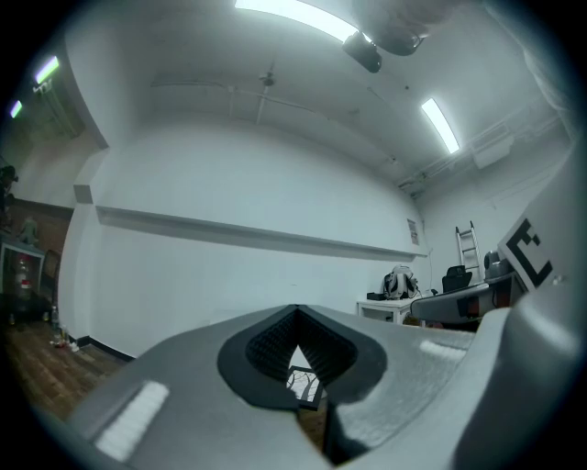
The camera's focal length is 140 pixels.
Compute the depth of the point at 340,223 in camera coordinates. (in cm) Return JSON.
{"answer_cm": 155}
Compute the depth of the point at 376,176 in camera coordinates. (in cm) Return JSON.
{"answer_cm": 221}
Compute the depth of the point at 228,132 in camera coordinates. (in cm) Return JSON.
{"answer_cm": 134}
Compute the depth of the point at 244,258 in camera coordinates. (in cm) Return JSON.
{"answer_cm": 117}
